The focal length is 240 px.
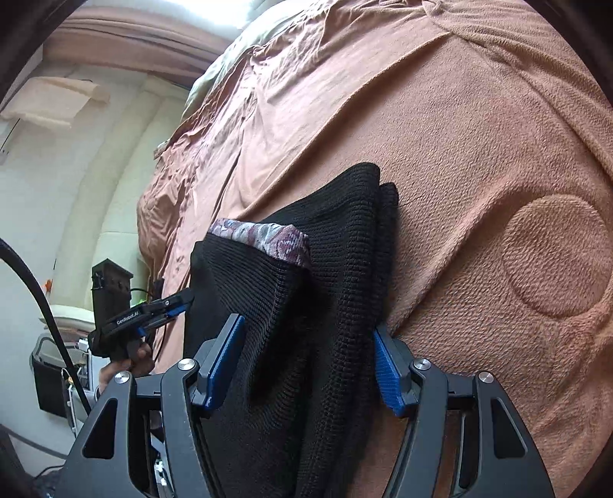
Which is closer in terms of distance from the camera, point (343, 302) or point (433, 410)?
point (433, 410)

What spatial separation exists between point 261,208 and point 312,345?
182mm

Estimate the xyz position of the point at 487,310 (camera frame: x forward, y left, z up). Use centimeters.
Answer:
(8.2, -7.9, -2.1)

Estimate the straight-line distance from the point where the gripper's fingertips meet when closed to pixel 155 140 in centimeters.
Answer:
174.2

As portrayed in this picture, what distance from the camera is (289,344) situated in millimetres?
126

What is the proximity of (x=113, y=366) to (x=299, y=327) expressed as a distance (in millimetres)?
287

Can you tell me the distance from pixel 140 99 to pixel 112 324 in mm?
1881

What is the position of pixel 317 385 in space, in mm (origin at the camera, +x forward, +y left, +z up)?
(108, -7, -61)

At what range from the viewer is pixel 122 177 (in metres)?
1.13

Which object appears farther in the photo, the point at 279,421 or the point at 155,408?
the point at 279,421

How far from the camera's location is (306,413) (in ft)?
0.35

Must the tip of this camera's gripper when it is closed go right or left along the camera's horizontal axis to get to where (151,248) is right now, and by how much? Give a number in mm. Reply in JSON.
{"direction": "left", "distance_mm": 633}

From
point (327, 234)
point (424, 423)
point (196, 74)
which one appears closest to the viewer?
point (424, 423)

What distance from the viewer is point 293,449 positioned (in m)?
0.10

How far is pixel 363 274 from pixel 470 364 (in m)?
0.07

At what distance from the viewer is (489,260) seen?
0.278ft

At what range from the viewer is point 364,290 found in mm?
107

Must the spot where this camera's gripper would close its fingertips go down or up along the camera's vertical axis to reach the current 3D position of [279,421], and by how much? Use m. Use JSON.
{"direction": "down", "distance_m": 0.049}

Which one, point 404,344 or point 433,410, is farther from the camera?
point 404,344

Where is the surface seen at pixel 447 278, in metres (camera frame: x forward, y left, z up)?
(0.099, -0.067, -0.008)

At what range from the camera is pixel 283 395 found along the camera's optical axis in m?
0.11

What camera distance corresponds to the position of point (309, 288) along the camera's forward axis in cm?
13.1

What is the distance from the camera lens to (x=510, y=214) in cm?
7.8

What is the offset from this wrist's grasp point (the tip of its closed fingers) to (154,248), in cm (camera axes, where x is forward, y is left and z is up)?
(72.9, 60.9, 8.8)

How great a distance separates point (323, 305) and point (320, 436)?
6.7 cm

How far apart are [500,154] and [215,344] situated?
16.1 cm

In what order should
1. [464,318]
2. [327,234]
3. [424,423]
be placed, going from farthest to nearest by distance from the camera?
[327,234], [464,318], [424,423]
